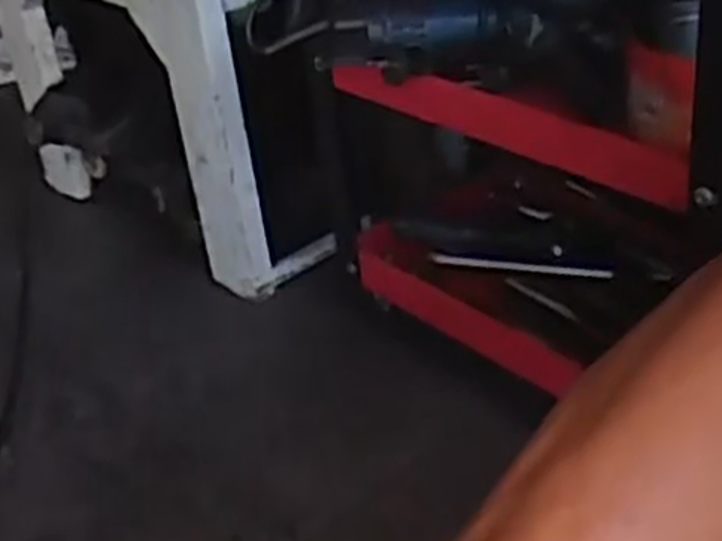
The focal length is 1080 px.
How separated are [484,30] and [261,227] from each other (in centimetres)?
39.5

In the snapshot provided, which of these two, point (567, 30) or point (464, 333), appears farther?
point (464, 333)

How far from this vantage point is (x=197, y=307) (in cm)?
125.2

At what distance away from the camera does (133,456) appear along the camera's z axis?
109.1 cm

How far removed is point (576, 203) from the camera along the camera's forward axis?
3.548 ft

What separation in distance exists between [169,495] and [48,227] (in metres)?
0.574

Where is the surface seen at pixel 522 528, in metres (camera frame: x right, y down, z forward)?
(0.048, 0.076, 0.317)

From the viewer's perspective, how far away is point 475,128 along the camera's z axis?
90.6cm

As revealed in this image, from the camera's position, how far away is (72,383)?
1174mm

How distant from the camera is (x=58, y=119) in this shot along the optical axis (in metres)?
1.347

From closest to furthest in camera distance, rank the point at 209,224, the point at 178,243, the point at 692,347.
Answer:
the point at 692,347 → the point at 209,224 → the point at 178,243

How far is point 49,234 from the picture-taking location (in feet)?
4.726

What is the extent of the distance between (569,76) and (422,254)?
24.4 centimetres

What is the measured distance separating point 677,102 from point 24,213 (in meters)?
0.972

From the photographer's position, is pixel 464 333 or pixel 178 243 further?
pixel 178 243

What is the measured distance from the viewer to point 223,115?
1144mm

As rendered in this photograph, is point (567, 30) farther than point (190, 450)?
No

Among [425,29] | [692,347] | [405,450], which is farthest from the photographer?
[405,450]

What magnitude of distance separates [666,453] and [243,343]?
89.0cm

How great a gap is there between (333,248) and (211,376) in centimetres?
22.2

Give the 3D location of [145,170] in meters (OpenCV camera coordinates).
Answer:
(-0.260, -0.121, 1.342)

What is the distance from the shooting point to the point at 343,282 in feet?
4.006

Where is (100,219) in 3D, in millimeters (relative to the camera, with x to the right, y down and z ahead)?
(-338, -67, 1454)
